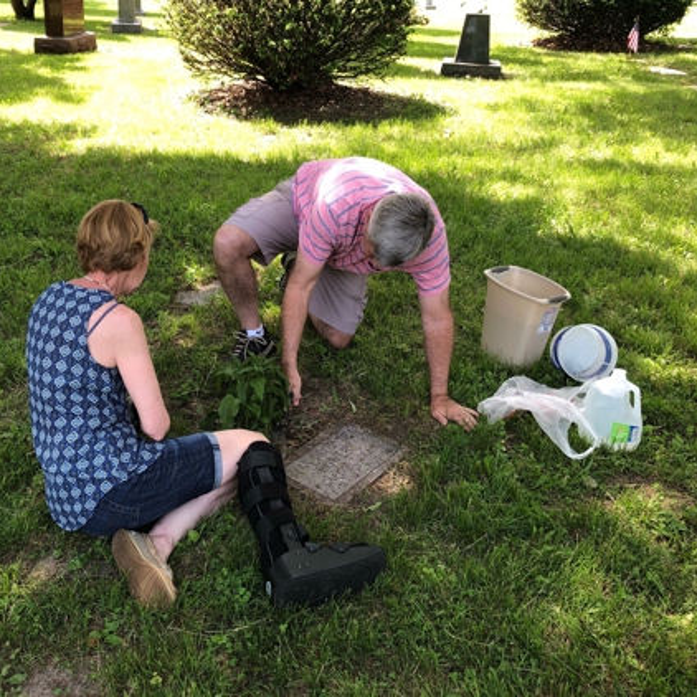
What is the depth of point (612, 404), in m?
2.662
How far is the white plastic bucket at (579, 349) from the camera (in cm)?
302.9
